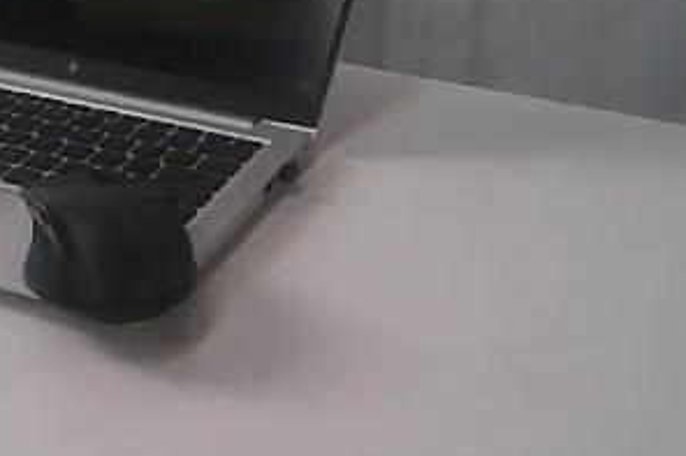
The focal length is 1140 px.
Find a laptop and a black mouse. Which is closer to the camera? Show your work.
Laptop: pixel (128, 17), depth ~ 63.7 cm
Black mouse: pixel (112, 258), depth ~ 44.0 cm
Comparison: 44.0 < 63.7
Answer: black mouse
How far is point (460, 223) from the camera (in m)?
0.561
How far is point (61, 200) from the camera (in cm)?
45.3
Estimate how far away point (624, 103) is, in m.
0.778
